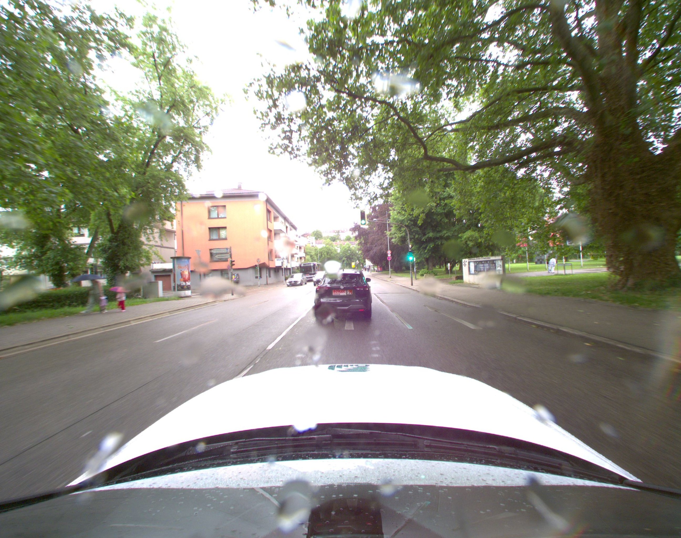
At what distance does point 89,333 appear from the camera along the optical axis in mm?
7849

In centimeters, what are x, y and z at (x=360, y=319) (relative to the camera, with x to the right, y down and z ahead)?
(46, 154, 759)

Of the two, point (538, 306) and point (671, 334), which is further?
point (538, 306)

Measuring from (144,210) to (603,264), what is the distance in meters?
22.5

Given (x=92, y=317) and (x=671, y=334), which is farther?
(x=92, y=317)

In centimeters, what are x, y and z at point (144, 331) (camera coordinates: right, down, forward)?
(-612, 193, 776)

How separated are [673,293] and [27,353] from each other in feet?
57.0

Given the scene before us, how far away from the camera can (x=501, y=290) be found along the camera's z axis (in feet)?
42.8

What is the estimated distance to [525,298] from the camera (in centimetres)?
1011

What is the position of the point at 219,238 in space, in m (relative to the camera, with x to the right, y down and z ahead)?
(-16.33, -3.67, 33.11)

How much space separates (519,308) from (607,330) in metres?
2.94

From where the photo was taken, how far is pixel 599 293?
8.75 m

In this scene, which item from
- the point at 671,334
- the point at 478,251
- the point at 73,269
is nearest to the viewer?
the point at 671,334

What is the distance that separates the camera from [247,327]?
284 inches

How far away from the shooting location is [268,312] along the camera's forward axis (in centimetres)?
999

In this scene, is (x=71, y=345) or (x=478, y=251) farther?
(x=478, y=251)

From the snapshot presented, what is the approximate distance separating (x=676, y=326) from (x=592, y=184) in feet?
14.6

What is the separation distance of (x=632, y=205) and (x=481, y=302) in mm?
5606

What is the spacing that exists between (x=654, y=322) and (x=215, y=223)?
36.7 metres

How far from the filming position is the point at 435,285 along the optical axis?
20117mm

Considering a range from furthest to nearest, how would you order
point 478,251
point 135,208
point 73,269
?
point 478,251, point 73,269, point 135,208

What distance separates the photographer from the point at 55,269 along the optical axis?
16960mm

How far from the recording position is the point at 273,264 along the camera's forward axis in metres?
37.4
